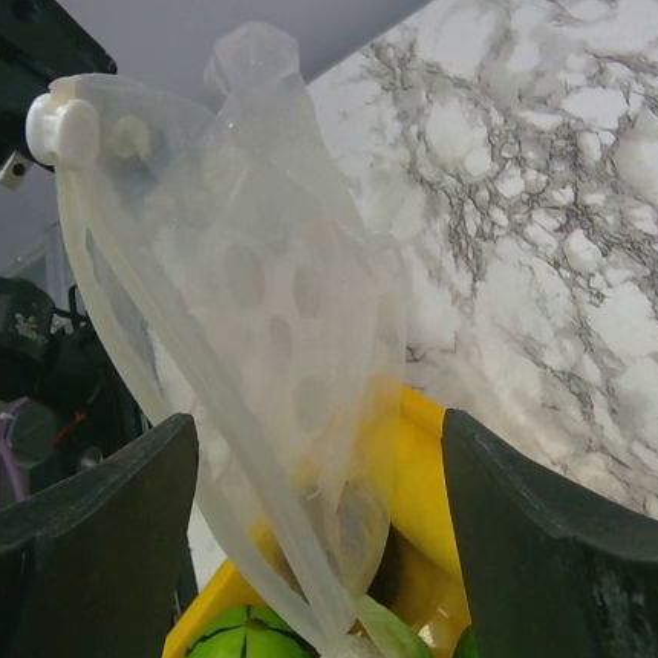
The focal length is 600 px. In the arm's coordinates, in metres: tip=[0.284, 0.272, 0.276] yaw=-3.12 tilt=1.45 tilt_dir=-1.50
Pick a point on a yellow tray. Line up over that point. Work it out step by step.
Yellow tray: pixel (432, 602)
Spot straight below the gripper: (507, 594)
Offset right in the picture ≈ -0.045 m
Offset up in the picture ≈ -0.001 m
Picture right, in the arm's axes = (cos(yaw), sin(yaw)) = (cos(-3.12), sin(-3.12)) = (-1.000, -0.022)
Picture up, in the arm's axes = (-sin(yaw), cos(yaw)) = (0.022, -1.000)
Move = offset right · picture right + offset up · picture up = -0.045 · (-1.000, -0.022) + (-0.001) · (0.022, -1.000) = (0.045, 0.002) m
New position = tip + move = (0.284, 0.272) + (0.045, 0.002) = (0.329, 0.274) m
Distance to move = √(0.045² + 0.002²) = 0.045 m
Already lined up (within 0.02 m)? 0.045 ≥ 0.02, so no
